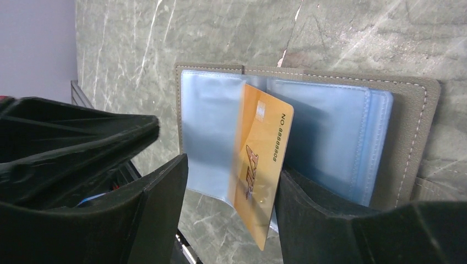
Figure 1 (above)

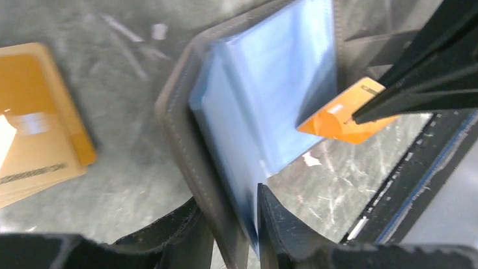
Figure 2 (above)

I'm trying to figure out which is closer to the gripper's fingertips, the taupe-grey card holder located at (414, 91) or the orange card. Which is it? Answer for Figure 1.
orange card
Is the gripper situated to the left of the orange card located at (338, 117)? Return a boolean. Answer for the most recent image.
True
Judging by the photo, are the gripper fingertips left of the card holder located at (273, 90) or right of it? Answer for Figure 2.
left
